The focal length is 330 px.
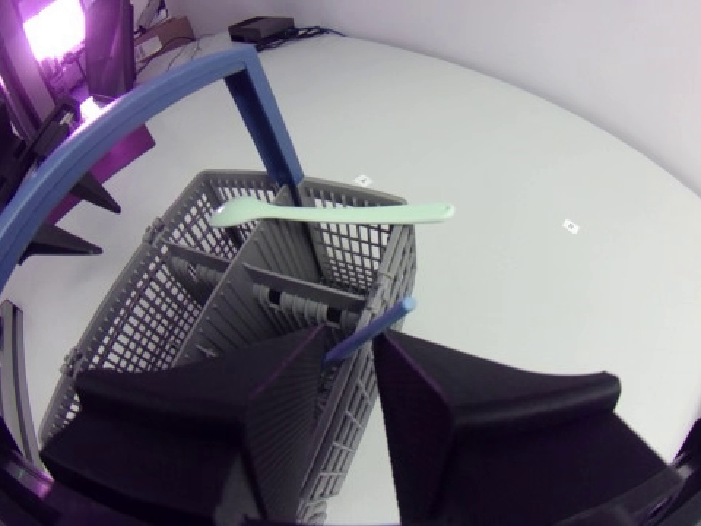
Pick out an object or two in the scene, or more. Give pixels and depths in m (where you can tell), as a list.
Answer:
- pale green spoon (336, 215): 0.170 m
- blue-handled utensil (373, 325)

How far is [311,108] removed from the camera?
18.92 inches

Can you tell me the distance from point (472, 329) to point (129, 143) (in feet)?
2.210

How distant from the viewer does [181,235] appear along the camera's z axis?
0.209 meters

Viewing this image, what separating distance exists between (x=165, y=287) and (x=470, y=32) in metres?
0.630

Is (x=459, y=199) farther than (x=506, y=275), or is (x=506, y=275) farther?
(x=459, y=199)

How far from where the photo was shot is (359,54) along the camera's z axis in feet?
2.019

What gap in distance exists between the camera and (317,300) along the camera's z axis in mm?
166

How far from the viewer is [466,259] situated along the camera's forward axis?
287 millimetres

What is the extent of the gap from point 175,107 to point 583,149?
76.5 cm

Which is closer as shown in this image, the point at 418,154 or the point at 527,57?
the point at 418,154

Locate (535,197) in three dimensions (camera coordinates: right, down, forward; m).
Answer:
(0.203, -0.069, 0.320)

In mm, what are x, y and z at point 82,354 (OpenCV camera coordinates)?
(-159, 57, 145)

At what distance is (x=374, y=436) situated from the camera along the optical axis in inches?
8.29

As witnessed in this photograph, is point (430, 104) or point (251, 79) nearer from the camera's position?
point (251, 79)

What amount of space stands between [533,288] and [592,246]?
0.313 ft

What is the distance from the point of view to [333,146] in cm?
40.9

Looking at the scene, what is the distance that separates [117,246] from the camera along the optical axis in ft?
1.171
